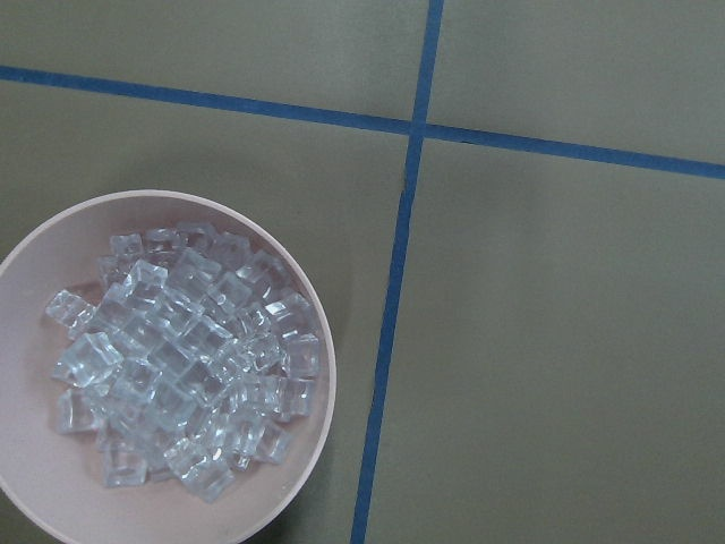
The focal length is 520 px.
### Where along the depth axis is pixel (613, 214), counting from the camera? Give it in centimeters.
37.5 centimeters from the camera.

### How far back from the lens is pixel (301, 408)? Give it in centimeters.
Its depth is about 32.9 centimeters.

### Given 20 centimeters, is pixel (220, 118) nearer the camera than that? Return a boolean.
False

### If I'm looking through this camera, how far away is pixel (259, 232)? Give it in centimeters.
Around 28.5 centimeters.

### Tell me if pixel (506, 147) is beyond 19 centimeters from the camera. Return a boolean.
True

